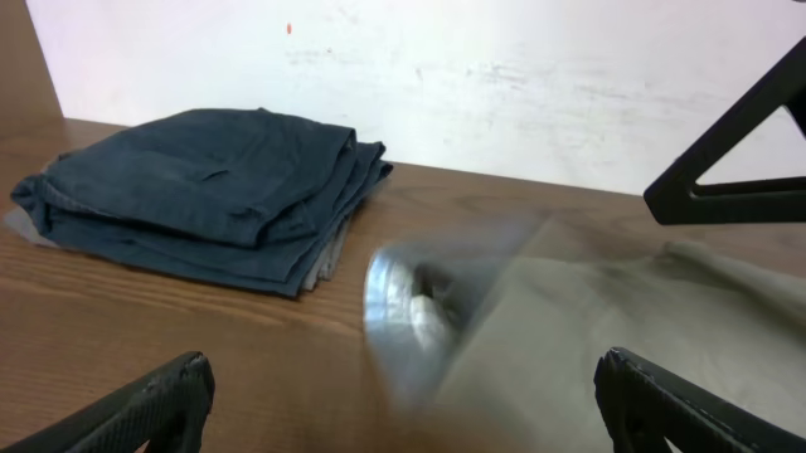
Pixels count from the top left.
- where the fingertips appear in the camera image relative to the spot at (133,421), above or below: above
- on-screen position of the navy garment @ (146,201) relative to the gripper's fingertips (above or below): above
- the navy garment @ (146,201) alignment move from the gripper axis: left: 8.7 inches, down: 2.4 inches
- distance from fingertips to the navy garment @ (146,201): 13.3 inches
